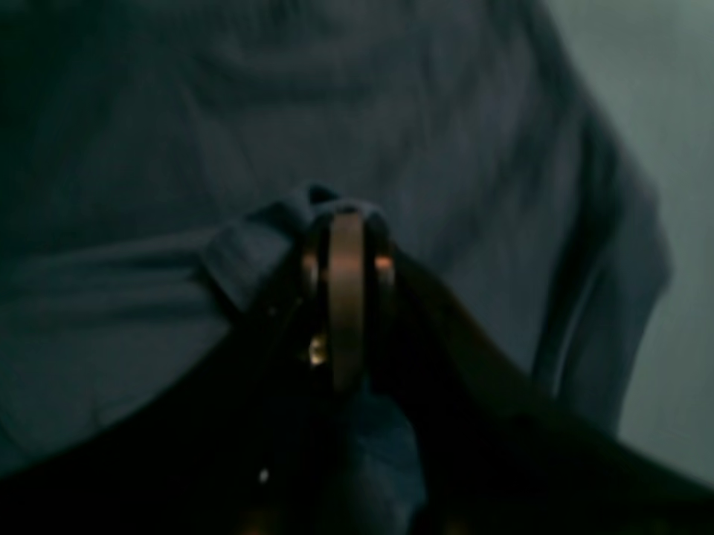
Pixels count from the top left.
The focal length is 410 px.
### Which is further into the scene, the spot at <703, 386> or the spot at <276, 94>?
the spot at <276, 94>

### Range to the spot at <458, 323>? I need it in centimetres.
approx. 7.6 cm

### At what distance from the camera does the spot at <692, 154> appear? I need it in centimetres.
approx. 14.4 cm

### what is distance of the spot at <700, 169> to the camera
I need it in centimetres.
approx. 14.3 cm

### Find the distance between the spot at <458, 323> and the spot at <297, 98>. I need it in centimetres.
approx. 12.6 cm

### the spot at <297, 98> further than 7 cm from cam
yes

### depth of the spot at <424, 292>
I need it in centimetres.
approx. 8.5 cm

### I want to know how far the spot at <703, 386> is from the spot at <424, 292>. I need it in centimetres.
approx. 11.6 cm

